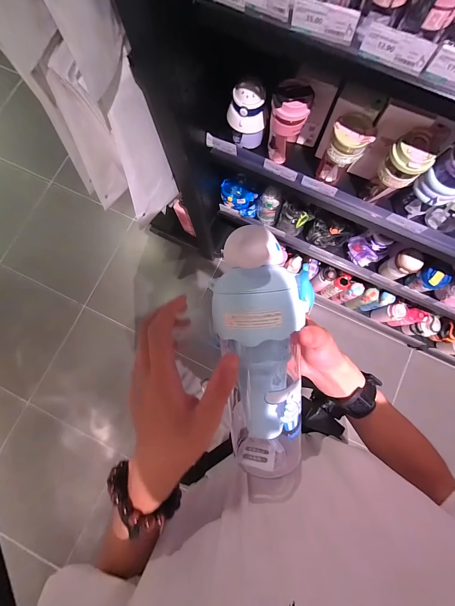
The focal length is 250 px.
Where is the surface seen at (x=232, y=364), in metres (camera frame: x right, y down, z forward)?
(0.004, 0.047, 0.195)

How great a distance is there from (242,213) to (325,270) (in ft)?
1.536

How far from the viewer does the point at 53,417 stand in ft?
4.677

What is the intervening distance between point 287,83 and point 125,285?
126.5 cm

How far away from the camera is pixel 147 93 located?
1.922ft

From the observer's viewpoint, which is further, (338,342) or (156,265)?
(156,265)

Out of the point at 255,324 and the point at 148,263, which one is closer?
the point at 255,324

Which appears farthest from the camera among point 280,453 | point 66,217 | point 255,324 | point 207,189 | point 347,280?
point 66,217

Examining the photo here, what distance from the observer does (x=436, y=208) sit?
25.96 inches

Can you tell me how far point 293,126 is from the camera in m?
0.596

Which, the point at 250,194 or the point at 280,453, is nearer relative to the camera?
the point at 280,453

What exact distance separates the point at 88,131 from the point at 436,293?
1.259 meters

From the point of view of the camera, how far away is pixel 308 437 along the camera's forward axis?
1.226 feet

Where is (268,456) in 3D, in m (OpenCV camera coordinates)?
(0.041, 0.152, 0.252)

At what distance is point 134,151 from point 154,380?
679 mm

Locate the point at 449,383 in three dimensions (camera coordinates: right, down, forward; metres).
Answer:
(1.188, 0.429, 1.363)

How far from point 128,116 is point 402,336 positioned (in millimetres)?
1521

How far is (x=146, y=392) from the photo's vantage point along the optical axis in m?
0.203

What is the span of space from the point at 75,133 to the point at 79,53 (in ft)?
1.031

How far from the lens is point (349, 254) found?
1.005m

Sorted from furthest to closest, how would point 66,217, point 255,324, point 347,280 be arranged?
point 66,217 > point 347,280 > point 255,324

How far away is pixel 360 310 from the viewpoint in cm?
134.1

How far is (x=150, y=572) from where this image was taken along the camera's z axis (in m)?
0.249
